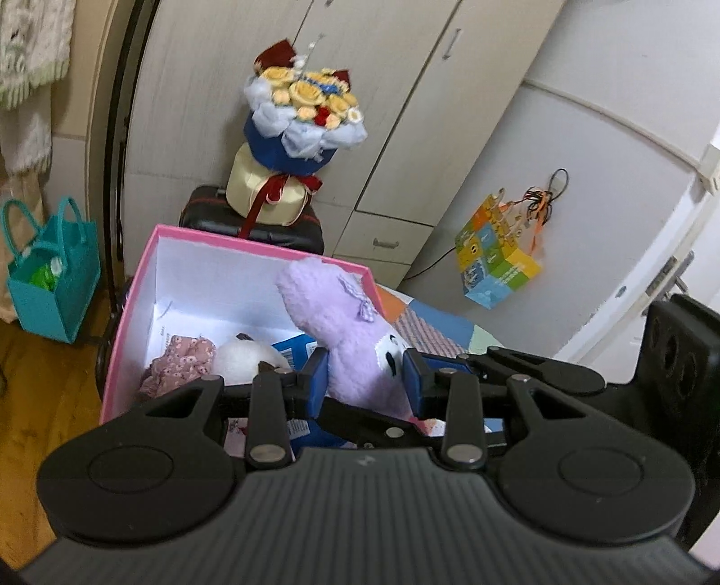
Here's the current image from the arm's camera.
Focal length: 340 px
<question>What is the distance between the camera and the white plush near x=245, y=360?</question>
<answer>22.8 cm</answer>
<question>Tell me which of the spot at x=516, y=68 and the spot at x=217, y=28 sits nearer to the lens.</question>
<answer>the spot at x=217, y=28</answer>
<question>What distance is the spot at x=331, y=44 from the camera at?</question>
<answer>66.9 cm</answer>
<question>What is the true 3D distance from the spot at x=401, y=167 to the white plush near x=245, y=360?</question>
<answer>88.2 cm</answer>
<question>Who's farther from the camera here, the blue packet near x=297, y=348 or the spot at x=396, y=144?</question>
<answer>the spot at x=396, y=144</answer>
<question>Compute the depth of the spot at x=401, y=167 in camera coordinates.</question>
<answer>98.9 cm</answer>
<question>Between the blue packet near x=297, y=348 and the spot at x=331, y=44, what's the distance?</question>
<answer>72.6 cm</answer>
